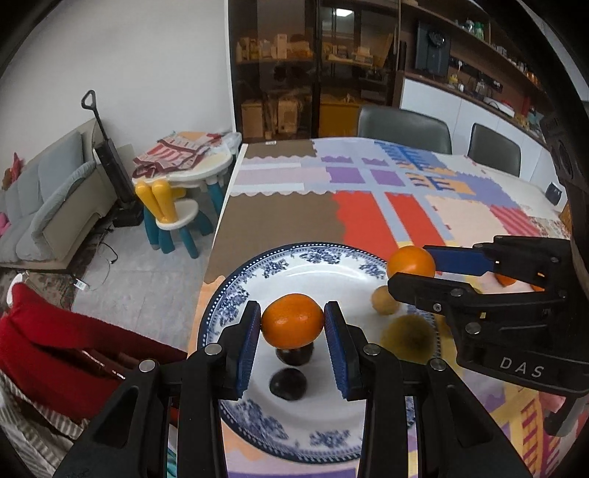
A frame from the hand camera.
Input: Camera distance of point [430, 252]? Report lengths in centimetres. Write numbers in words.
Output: fourteen centimetres
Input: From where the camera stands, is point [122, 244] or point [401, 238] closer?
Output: point [401, 238]
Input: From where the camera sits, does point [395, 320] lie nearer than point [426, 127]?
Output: yes
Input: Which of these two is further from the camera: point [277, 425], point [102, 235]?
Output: point [102, 235]
